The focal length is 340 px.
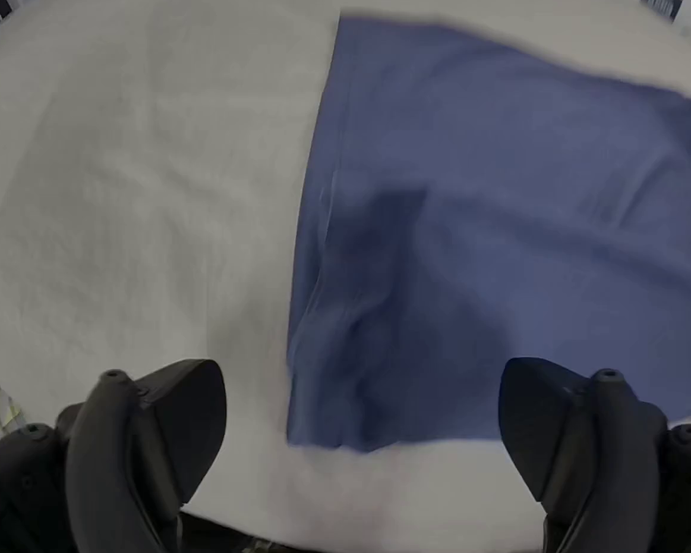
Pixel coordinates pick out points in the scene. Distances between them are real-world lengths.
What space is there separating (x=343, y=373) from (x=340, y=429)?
26 millimetres

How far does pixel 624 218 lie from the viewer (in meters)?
0.191

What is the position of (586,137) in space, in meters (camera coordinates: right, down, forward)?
(0.205, -0.108, 0.219)

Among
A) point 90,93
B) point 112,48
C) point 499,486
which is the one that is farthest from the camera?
point 112,48

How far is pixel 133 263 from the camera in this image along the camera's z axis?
0.168 metres

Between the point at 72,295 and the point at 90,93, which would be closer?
the point at 72,295

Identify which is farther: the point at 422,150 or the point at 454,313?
the point at 422,150

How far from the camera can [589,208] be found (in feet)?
0.632

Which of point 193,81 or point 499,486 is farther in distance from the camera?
point 193,81

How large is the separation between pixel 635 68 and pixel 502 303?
0.469m

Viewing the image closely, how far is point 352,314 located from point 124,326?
0.396 ft

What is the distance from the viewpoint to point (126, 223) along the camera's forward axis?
0.578 ft

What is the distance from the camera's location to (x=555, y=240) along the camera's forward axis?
181mm

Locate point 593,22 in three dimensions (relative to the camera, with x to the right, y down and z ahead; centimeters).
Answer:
(41.7, -39.9, 34.0)

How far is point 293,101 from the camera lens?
217mm

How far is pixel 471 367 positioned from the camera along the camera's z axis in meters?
0.156

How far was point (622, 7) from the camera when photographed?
1.425 feet

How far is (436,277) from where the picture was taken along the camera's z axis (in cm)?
17.0

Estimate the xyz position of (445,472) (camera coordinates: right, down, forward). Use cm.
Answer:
(4.5, 9.6, 14.2)

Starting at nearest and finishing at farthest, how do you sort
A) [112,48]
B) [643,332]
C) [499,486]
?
[499,486], [643,332], [112,48]

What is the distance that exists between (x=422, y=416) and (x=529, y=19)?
46.7 centimetres

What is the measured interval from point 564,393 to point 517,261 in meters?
0.120

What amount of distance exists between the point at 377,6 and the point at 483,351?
1.141ft
